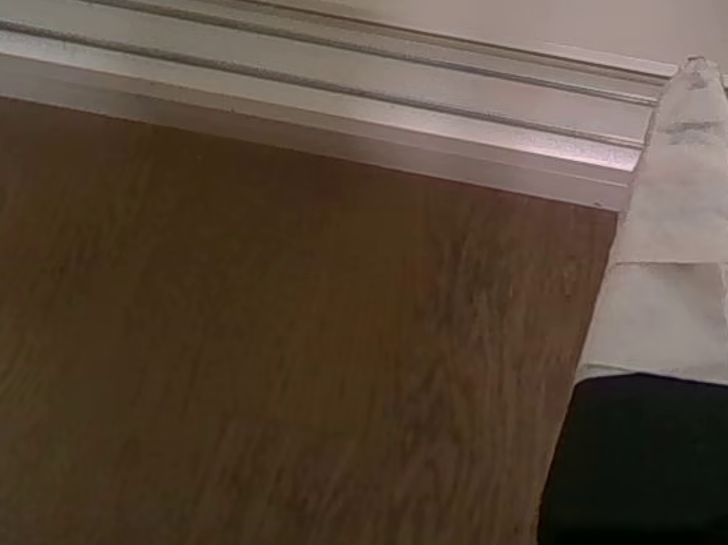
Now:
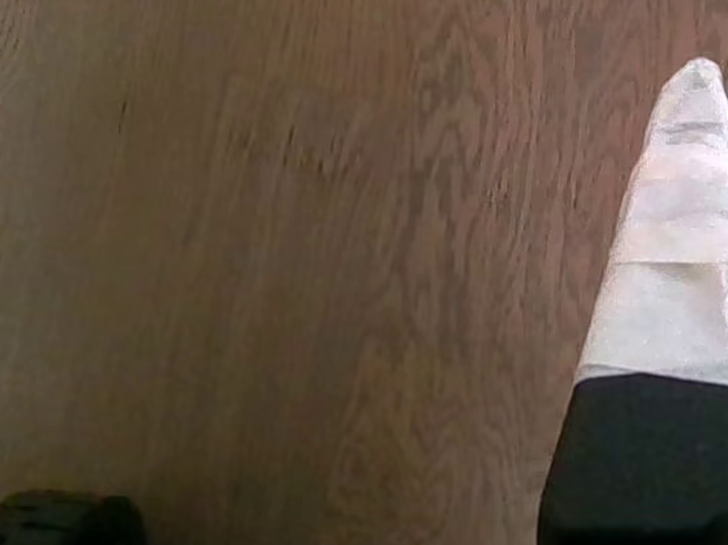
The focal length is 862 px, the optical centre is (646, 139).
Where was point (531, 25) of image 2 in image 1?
[507, 370]
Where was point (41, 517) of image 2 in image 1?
out of view
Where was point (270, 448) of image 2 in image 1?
out of view
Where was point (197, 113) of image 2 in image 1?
[195, 452]
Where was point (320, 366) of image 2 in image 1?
out of view
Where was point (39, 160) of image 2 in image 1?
[34, 500]
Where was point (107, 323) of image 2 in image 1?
out of view
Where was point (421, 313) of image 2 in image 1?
out of view
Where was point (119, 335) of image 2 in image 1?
out of view
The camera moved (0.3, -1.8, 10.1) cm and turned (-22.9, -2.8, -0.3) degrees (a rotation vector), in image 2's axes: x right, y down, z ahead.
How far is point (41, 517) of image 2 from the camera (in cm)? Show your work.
In image 1: out of view, so can't triangulate
Estimated depth ≈ 49.6 cm
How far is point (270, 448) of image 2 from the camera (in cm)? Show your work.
In image 1: out of view, so can't triangulate
Estimated depth ≈ 54.5 cm
